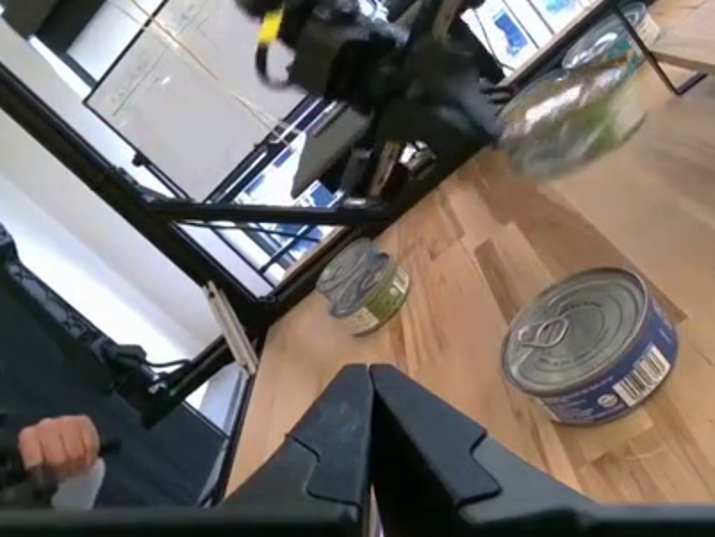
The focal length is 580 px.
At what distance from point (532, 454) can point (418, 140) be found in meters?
0.216

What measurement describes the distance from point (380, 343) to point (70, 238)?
91.08 inches

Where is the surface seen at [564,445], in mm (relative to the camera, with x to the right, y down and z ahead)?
(107, 92, 306)

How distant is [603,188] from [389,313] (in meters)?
0.214

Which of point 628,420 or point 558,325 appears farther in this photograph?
point 558,325

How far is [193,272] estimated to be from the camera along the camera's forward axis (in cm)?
78.5

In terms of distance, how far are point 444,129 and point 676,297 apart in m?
0.173

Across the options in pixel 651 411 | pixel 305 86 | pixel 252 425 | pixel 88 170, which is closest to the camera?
pixel 651 411

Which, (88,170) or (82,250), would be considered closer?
(88,170)

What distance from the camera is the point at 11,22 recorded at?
2.272 metres

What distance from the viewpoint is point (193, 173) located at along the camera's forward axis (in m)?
3.131

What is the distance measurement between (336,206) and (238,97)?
8.134 feet

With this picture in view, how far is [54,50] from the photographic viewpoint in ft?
7.872

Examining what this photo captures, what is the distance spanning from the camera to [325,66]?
385mm

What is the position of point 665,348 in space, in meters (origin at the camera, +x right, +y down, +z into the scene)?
(0.150, 0.039, 0.291)

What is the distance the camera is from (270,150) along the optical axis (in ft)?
10.993

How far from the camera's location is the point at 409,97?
402 millimetres

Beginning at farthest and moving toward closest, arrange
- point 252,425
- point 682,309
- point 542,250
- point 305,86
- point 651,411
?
point 252,425 > point 542,250 > point 305,86 > point 682,309 > point 651,411

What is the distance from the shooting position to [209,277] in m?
0.792

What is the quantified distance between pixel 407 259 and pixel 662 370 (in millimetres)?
369

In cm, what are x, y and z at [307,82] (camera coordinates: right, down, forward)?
(-3.4, -12.5, 39.3)

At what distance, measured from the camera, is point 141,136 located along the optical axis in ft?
9.915

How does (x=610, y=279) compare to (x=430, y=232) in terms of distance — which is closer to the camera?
(x=610, y=279)
